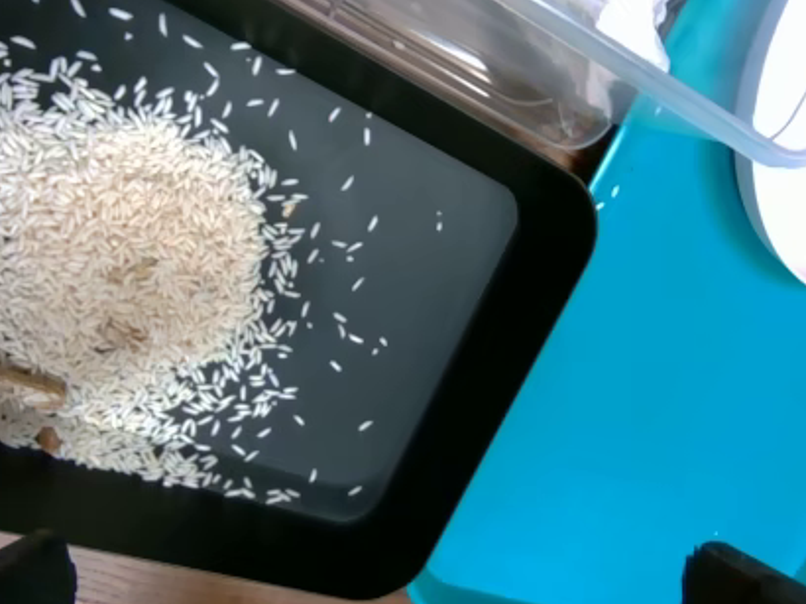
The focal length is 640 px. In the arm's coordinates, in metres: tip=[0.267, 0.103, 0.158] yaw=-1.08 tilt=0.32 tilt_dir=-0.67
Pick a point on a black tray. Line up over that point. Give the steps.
Black tray: pixel (343, 545)
Going straight down, the gripper lands at: (254, 292)
Error right in the picture: about 0.032 m
Error up in the picture: about -0.117 m
Picture right, in the arm's axes = (cos(yaw), sin(yaw)) = (cos(-1.08), sin(-1.08)) = (0.471, -0.882)
Picture up, in the arm's axes = (-sin(yaw), cos(yaw)) = (0.882, 0.471)
Move = error right * picture right + error up * picture up = 0.032 * (0.471, -0.882) + (-0.117) * (0.882, 0.471) = (-0.088, -0.083) m
Target = tip + move = (0.267, 0.103) + (-0.088, -0.083) = (0.179, 0.020) m
Length of the move = sqrt((-0.088)^2 + (-0.083)^2) = 0.121 m
Lined up to begin with (within 0.02 m)? 0.121 >= 0.02, so no
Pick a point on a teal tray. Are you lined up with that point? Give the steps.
Teal tray: pixel (736, 400)
Going straight down, the gripper lands at: (254, 292)
Error right in the picture: about 0.252 m
Error up in the picture: about -0.077 m
Picture right, in the arm's axes = (cos(yaw), sin(yaw)) = (cos(-1.08), sin(-1.08)) = (0.471, -0.882)
Picture up, in the arm's axes = (-sin(yaw), cos(yaw)) = (0.882, 0.471)
Move = error right * picture right + error up * picture up = 0.252 * (0.471, -0.882) + (-0.077) * (0.882, 0.471) = (0.051, -0.259) m
Target = tip + move = (0.267, 0.103) + (0.051, -0.259) = (0.318, -0.156) m
Length of the move = sqrt(0.051^2 + (-0.259)^2) = 0.264 m
Lined up (within 0.02 m)? 0.264 >= 0.02, so no
